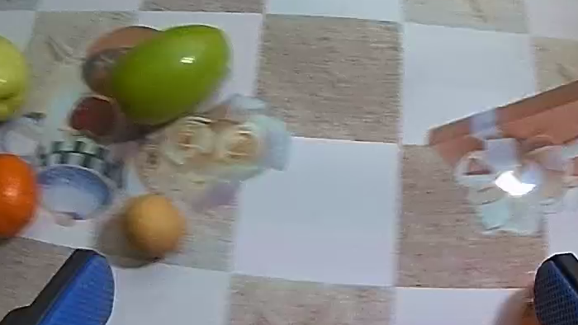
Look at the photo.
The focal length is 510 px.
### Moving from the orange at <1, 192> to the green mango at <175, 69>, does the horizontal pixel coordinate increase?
yes

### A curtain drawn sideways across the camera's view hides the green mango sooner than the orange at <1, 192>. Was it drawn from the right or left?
right

